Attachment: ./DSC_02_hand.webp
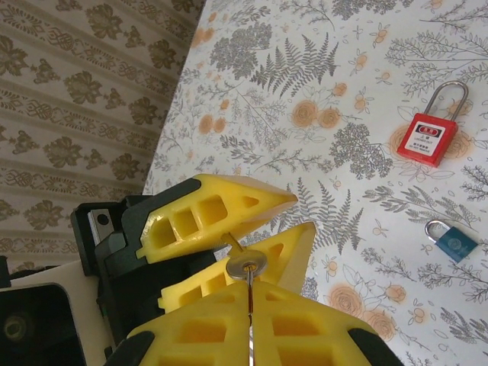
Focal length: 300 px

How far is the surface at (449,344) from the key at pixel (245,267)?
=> 275 mm
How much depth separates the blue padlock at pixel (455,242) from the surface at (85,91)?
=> 343 mm
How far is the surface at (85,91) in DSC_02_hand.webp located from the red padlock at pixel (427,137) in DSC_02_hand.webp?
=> 623 mm
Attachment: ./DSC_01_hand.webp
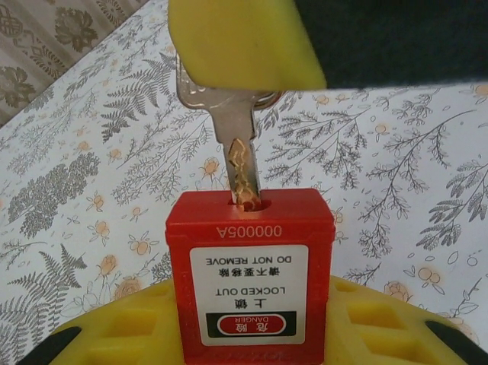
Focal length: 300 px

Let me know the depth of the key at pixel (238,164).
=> 67 mm
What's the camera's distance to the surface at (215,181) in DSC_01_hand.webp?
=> 297 mm
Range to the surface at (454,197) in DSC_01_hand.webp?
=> 227 mm
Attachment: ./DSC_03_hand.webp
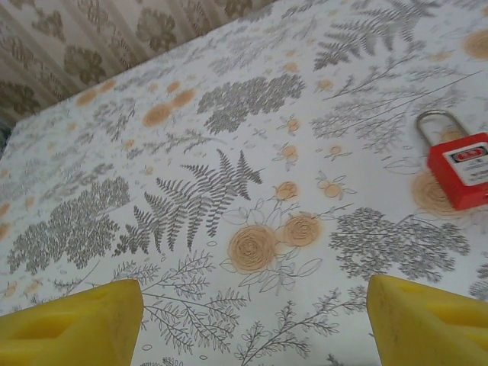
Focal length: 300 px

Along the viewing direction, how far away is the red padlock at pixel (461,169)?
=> 198 mm
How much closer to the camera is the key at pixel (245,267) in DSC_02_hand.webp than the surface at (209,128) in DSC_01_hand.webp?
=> 226 mm
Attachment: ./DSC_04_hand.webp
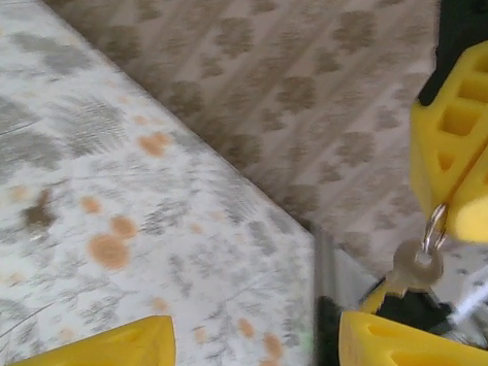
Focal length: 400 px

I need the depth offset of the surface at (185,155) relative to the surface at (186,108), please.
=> -116 mm
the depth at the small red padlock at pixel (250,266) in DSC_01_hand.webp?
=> 68 mm
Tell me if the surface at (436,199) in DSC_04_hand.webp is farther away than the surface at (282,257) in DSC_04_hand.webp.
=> no
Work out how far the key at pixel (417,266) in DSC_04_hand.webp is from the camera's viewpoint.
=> 112 mm
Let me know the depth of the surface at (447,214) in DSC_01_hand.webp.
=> 223 mm
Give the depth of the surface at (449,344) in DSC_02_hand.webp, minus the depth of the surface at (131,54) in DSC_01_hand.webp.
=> -179 mm
